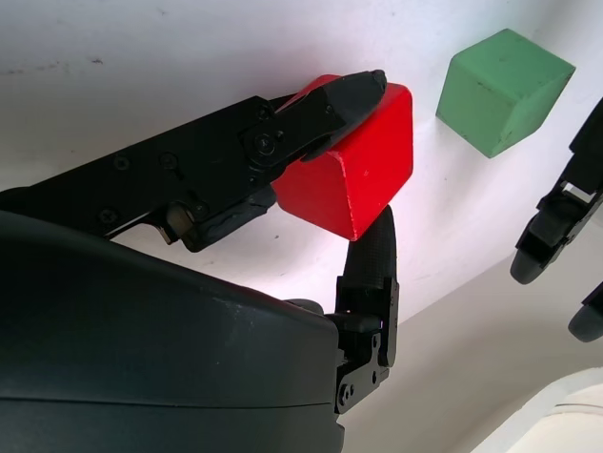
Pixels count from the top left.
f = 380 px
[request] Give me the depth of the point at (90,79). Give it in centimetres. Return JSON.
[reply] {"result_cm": 12.1}
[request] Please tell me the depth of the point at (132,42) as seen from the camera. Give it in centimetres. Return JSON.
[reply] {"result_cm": 12.0}
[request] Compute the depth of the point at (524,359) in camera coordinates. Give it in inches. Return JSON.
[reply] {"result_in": 36.3}
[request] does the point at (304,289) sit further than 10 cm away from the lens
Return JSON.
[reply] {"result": true}
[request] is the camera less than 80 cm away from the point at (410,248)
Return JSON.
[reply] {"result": true}
